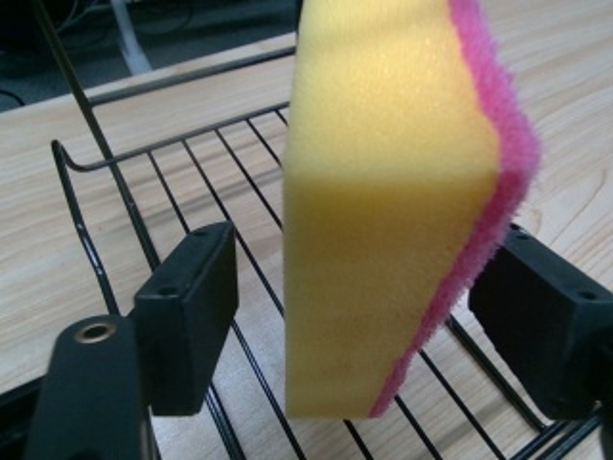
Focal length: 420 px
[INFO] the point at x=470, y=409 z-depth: 7 inches
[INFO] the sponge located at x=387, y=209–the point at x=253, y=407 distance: 5 inches
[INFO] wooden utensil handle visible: N
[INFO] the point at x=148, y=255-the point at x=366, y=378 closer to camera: the point at x=366, y=378
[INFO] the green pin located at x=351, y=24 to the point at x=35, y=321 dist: not in view
